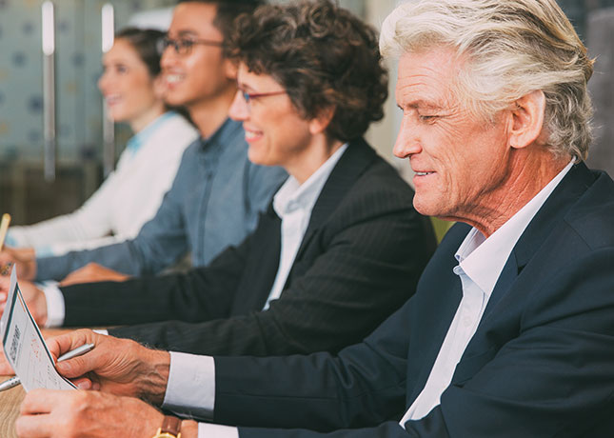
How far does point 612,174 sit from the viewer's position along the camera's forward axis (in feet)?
10.1

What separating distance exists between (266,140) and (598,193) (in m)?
1.05

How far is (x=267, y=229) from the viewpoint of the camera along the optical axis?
6.70 ft

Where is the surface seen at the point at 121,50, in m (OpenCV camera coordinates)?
(-0.84, -0.76, 3.67)

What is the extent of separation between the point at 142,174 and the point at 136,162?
0.09 metres

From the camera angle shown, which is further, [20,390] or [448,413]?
[20,390]

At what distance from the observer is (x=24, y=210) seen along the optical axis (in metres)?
5.62

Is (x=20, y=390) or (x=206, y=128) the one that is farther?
(x=206, y=128)

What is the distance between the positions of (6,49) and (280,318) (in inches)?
168

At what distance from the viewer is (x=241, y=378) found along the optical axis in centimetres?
137

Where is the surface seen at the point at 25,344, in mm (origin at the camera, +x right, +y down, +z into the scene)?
(-373, 166, 1070)

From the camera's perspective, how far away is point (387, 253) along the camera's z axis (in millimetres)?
1670

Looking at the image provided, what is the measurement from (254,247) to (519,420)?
1.18m

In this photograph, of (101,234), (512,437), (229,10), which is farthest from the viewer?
(101,234)

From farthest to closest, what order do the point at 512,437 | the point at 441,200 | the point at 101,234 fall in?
the point at 101,234 → the point at 441,200 → the point at 512,437

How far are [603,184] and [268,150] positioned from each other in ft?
3.34

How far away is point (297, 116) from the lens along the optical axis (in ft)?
6.47

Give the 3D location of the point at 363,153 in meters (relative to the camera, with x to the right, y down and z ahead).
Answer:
(0.13, -0.16, 1.94)

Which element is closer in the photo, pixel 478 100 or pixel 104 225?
pixel 478 100

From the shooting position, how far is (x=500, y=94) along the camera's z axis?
110 centimetres

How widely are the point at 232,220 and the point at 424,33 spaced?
1480 millimetres

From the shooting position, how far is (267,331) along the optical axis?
1.61m

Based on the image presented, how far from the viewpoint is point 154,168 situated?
3.33 meters
